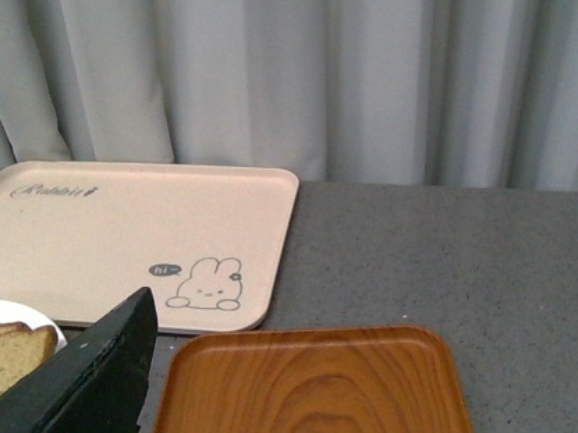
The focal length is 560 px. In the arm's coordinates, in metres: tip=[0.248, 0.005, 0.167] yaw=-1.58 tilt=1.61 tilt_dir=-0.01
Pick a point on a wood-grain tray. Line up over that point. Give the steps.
Wood-grain tray: at (347, 414)
Going straight down, the gripper lands: below the image
Gap right in the image ≈ -0.004 m
Gap up in the image ≈ 0.196 m
Image right, in the arm's axes = (cos(yaw), sin(yaw)) = (cos(-1.58), sin(-1.58)) = (-0.009, -1.000)
Image up, in the arm's axes = (-sin(yaw), cos(yaw)) = (1.000, -0.009)
Move = gap right * image right + gap up * image up = -0.004 * (-0.009, -1.000) + 0.196 * (1.000, -0.009) = (0.196, 0.002) m
New position = tip + move = (0.248, 0.005) + (0.196, 0.002) = (0.444, 0.007) m
Distance to move = sqrt(0.196^2 + 0.002^2) = 0.196 m
Lined up before the move (within 0.02 m)? 0.196 >= 0.02, so no
